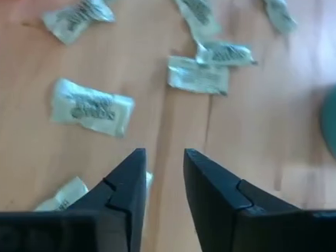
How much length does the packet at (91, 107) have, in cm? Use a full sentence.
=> Tip to tip, the packet at (91, 107) measures about 6.1 cm.
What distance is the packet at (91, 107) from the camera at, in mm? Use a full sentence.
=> Seen from the camera, the packet at (91, 107) lies at a depth of 193 mm.
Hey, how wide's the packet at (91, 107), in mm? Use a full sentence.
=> From the image, the width of the packet at (91, 107) is estimated at 30 mm.
